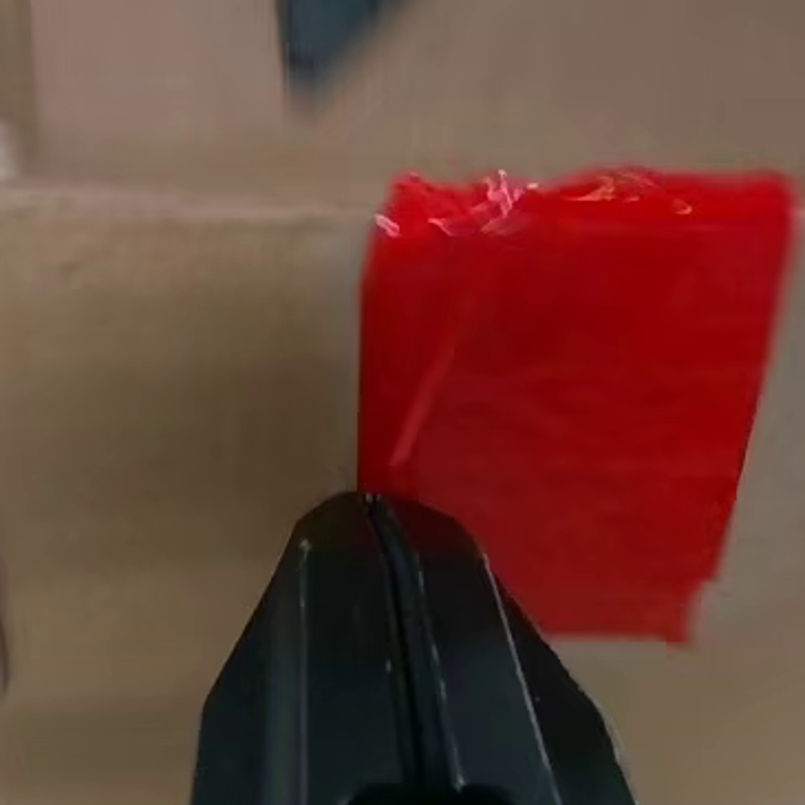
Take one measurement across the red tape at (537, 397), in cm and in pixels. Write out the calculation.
Real size ≈ 4.4 cm
Endpoints: (361, 388), (755, 410)
Apparent size = sqrt((755 - 361)^2 + (410 - 388)^2) = 395 px
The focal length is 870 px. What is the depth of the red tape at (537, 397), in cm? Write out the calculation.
Depth = focal length * real size / apparent size = 870 * 4.4 / 395 = 9.7 cm
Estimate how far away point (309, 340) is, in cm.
9.1
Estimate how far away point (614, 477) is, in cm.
9.7
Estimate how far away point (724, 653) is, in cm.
11.0
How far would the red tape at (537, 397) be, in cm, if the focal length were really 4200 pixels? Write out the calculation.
Depth = focal length * real size / apparent size = 4200 * 4.4 / 395 = 46.8 cm
